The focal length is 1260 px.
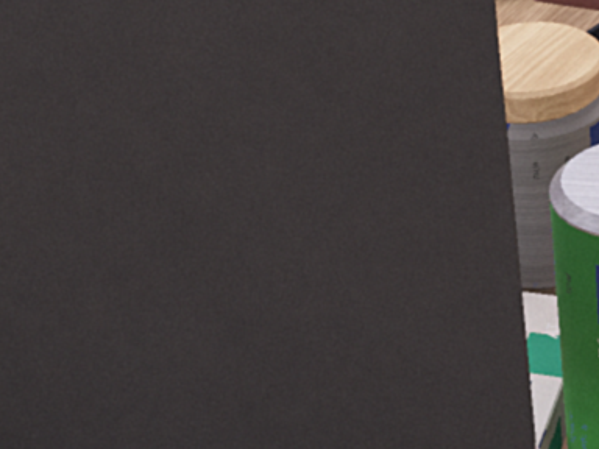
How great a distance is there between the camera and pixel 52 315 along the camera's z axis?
36.0cm

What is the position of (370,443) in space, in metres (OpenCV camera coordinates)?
(0.021, 0.064, 0.369)

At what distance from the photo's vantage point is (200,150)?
12.50 inches

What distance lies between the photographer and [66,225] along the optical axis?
33.9 centimetres

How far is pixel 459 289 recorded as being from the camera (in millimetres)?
329

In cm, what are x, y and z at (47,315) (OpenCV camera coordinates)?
(-6.9, 2.5, 36.0)

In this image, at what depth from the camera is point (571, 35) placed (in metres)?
0.54

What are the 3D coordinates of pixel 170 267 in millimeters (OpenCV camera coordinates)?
(-34, 11, 342)

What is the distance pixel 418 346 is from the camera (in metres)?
0.34

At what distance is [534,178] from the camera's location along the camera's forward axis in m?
0.52

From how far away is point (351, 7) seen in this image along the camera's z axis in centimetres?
28.6

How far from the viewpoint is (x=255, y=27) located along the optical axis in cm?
29.4
